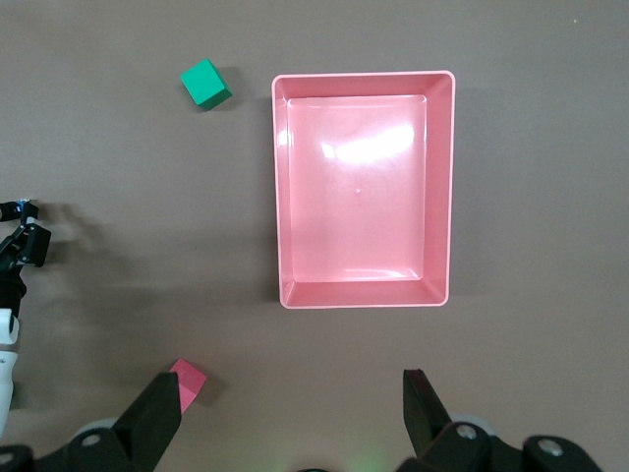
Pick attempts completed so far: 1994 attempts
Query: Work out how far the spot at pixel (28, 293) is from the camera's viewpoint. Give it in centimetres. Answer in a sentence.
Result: It's roughly 65.4 cm from the lens.
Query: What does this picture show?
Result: An empty pink bin sits on a grey surface with a green block and a pink block nearby, with black gripper fingers at the bottom edge and part of a black and white robot arm at the left.
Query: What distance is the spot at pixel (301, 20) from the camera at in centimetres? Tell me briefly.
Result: Looks like 57.1 cm.
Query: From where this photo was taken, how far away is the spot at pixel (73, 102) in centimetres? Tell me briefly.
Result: Depth: 59.7 cm.
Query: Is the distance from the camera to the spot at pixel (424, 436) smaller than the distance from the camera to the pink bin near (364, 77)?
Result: yes
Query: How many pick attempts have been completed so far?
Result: 1994 attempts
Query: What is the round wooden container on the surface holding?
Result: The container is not round or wooden; it is a rectangular, glossy pink bin, and it is empty.
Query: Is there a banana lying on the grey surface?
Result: No, there is no banana on the surface.
